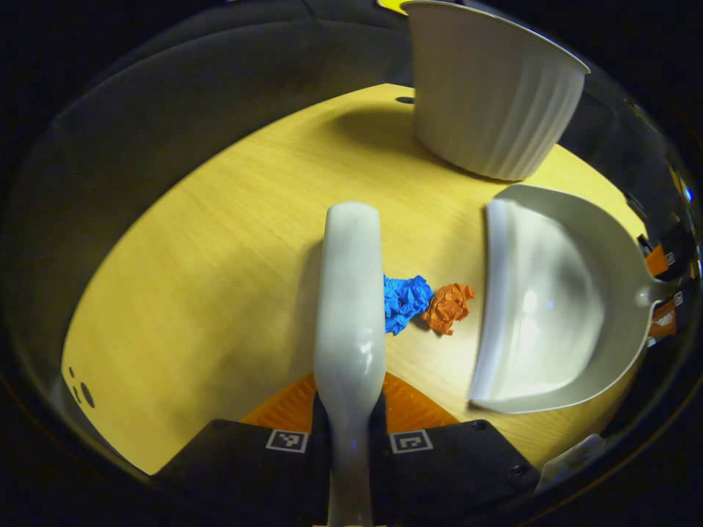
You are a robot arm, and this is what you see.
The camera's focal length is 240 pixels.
farther item, the small broom near (x=350, y=293) vs the wooden bench near (x=207, y=278) ... wooden bench
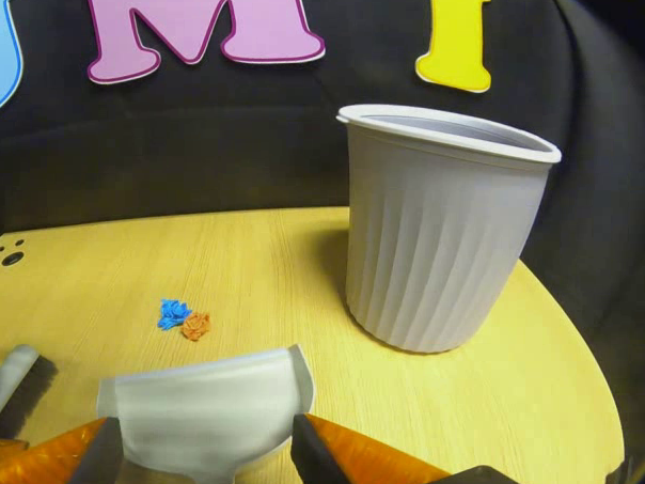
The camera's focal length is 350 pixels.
farther item, the ribbed white garbage bin near (x=437, y=234) vs point (x=74, y=336) ... point (x=74, y=336)
